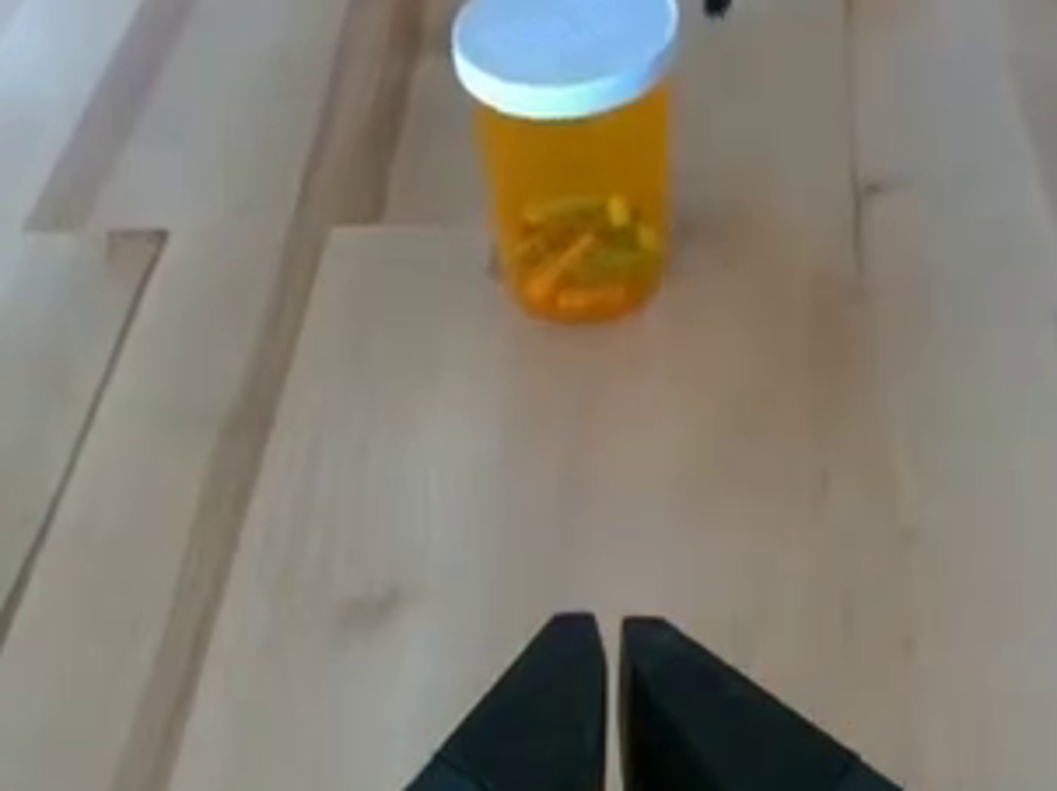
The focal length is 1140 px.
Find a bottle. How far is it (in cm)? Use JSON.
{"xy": [568, 141], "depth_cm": 22.3}
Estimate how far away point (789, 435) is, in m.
0.237
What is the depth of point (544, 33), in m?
0.221
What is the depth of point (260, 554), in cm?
23.3
